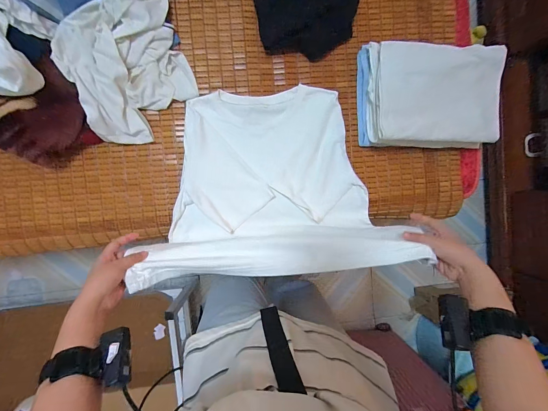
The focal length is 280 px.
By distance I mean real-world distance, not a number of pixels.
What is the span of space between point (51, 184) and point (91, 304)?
43.4 cm

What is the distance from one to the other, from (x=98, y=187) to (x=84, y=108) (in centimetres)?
19.1

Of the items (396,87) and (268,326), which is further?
(396,87)

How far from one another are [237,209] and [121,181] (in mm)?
295

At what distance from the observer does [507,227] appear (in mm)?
1230

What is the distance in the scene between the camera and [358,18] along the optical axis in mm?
713

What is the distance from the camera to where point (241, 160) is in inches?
27.49

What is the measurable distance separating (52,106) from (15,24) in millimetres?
172

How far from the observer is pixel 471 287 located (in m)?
0.42

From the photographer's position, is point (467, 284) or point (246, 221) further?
point (246, 221)

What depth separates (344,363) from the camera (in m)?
0.42

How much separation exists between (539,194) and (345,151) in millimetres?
978

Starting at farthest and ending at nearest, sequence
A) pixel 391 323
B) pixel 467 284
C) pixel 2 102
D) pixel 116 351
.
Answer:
1. pixel 391 323
2. pixel 2 102
3. pixel 467 284
4. pixel 116 351

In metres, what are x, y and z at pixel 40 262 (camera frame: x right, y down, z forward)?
(-0.982, 0.241, 1.161)

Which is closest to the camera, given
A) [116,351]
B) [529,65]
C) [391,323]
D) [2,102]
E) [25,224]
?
[116,351]

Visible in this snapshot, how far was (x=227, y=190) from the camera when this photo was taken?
705mm

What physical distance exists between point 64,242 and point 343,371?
713 mm

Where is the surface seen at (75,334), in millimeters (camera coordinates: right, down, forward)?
(-278, 180, 387)

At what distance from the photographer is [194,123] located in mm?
680

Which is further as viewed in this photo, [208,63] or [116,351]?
[208,63]

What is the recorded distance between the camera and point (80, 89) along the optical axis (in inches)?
23.53

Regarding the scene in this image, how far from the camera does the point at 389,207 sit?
763mm

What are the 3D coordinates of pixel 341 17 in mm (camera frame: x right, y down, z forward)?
(166, -466, 685)
